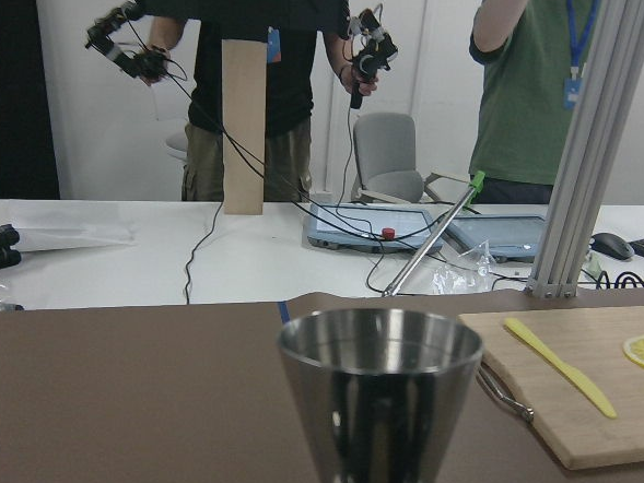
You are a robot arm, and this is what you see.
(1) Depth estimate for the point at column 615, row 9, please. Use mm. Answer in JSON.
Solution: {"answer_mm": 559}
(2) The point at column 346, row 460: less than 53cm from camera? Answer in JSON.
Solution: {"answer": true}
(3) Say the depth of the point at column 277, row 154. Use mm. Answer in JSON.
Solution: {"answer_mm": 1287}
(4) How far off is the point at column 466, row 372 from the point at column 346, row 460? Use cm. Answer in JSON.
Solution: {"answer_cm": 7.0}
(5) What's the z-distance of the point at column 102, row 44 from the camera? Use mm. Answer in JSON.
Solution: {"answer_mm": 976}
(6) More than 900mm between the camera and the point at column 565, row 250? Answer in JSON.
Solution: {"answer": false}
